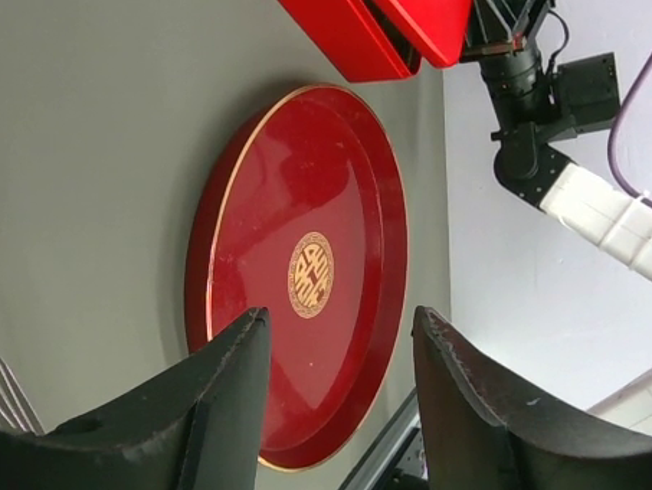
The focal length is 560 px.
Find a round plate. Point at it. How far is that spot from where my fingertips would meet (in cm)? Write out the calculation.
Where the fingertips would meet: at (340, 321), depth ≈ 14.9 cm
Round plate: at (298, 232), depth ≈ 44.5 cm
Forward = object depth - fingertip depth = 44.5 - 14.9 = 29.6 cm
Right of the fingertips ≈ -3.1 cm
Down from the fingertips ≈ -3.2 cm
Distance = sqrt(forward^2 + right^2 + down^2) = sqrt(29.6^2 + (-3.1)^2 + (-3.2)^2) = 29.9 cm
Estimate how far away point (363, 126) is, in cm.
49.9
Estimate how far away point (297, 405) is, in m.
0.462
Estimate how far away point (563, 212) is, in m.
0.546
